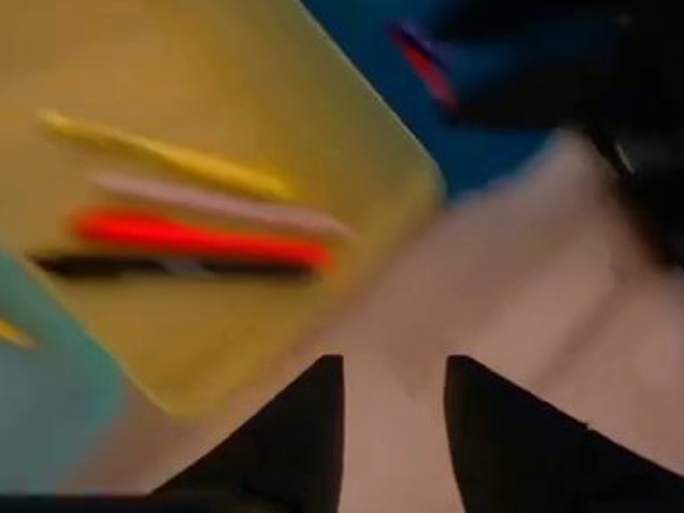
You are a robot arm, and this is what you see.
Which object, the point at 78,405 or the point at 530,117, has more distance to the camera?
The point at 78,405
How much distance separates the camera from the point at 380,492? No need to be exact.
315mm
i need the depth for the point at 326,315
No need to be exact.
331mm
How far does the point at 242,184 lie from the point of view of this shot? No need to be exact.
327mm
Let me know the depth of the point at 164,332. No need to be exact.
292mm
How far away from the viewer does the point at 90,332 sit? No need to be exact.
278mm
